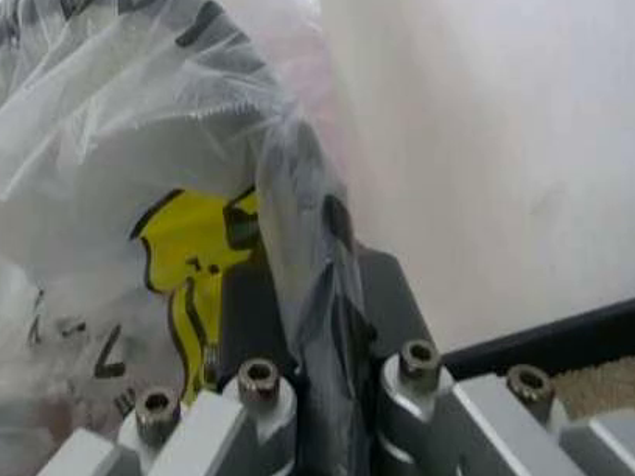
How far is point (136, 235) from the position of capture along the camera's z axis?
0.429 feet

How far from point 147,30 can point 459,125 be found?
0.366m

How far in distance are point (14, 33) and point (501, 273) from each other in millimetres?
463

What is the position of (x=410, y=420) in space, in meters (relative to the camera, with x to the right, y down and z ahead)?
(0.015, 0.023, 0.087)

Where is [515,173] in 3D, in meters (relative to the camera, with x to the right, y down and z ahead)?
(0.172, -0.043, 0.474)

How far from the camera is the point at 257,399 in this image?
0.086 metres

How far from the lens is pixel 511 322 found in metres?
0.535

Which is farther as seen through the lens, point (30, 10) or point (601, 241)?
point (601, 241)

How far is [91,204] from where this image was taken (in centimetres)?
12.9

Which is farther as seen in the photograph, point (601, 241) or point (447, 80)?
point (601, 241)

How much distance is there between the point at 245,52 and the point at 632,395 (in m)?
0.531

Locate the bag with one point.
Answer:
[61,179]

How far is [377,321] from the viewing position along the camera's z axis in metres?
0.103

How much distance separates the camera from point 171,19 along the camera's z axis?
124 mm

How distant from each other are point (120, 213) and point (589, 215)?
0.475 meters

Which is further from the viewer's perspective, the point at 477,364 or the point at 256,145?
the point at 477,364

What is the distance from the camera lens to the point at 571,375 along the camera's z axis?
550 millimetres

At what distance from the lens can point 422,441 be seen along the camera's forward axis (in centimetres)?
8.8
